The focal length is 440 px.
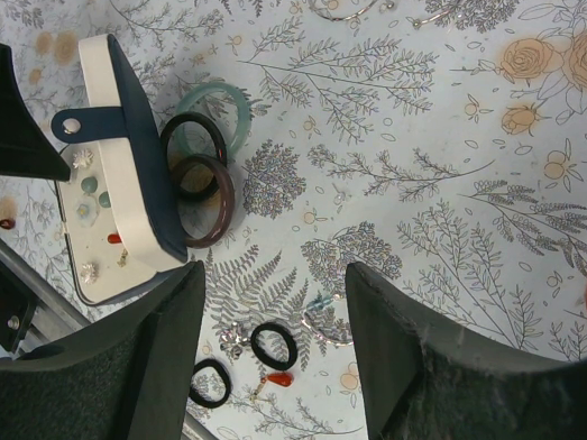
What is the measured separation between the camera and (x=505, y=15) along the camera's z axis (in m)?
0.29

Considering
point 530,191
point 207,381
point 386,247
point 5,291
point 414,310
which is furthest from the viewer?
point 5,291

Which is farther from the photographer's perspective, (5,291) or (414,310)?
(5,291)

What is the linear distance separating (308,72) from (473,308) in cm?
21.1

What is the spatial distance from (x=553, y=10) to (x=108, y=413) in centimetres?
32.8

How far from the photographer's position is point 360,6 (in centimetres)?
33.2

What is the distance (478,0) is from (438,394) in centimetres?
30.7

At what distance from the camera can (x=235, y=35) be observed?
0.38 m

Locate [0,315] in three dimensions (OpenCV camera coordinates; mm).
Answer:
(-327, 107, 475)

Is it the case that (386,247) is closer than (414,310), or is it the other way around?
(414,310)

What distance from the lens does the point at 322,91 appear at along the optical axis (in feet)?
1.12

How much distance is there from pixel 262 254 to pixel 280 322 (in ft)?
0.18

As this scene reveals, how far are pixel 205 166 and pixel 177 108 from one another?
0.07m

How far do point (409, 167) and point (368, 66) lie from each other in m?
0.08

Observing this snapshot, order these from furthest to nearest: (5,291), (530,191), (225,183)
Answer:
1. (5,291)
2. (225,183)
3. (530,191)

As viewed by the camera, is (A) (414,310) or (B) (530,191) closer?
(A) (414,310)

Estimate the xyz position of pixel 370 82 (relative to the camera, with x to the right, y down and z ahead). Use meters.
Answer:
(0.057, -0.101, 0.324)

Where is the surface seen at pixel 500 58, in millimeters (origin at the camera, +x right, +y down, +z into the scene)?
(135, -105, 289)

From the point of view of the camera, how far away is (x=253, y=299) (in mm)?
353

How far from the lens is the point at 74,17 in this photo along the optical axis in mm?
471

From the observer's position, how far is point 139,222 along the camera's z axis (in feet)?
0.84

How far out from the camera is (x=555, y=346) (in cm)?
26.6

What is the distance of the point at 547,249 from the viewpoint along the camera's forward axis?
27.1 cm
